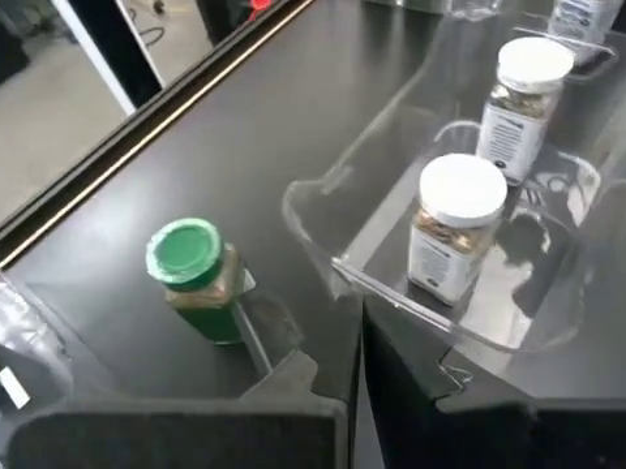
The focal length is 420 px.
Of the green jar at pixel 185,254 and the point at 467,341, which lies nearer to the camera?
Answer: The green jar at pixel 185,254
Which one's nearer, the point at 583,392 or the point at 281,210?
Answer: The point at 583,392
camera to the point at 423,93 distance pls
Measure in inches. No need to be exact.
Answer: 13 inches
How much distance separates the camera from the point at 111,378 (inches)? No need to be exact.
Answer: 13 inches
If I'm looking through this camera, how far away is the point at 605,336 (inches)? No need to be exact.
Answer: 11 inches
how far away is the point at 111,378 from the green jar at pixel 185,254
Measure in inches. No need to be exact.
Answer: 6 inches
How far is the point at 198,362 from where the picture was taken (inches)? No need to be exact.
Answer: 13 inches
